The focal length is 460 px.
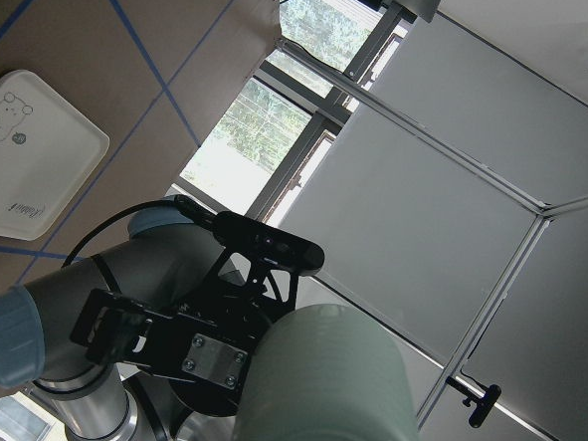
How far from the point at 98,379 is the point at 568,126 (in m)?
2.695

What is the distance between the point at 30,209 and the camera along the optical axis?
748mm

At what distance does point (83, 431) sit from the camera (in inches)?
17.97

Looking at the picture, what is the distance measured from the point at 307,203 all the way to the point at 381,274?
1.672 ft

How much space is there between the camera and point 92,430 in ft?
1.503

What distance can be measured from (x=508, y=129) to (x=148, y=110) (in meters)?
2.135

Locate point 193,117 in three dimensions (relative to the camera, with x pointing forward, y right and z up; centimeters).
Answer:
(112.0, -24.4, 24.9)

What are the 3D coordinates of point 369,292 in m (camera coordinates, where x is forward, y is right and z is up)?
(2.293, 0.375, -0.356)

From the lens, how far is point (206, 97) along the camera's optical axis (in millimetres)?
1117

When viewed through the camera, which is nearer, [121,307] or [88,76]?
[121,307]

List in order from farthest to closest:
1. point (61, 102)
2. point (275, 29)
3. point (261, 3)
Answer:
point (275, 29) > point (261, 3) > point (61, 102)

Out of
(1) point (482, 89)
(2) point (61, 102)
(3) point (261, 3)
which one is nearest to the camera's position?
(2) point (61, 102)

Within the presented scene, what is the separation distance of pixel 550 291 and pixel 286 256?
238.9 centimetres

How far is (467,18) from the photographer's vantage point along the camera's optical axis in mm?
2494

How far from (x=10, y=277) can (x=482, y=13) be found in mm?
2474

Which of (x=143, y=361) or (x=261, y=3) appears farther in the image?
(x=261, y=3)

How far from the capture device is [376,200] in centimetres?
233.4

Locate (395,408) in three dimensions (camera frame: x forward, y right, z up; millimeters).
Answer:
(159, 35, -65)

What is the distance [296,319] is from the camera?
0.208 meters

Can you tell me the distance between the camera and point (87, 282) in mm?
392

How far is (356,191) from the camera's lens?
2.341 m

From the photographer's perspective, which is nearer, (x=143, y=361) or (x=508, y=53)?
(x=143, y=361)

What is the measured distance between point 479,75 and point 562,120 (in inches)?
19.75
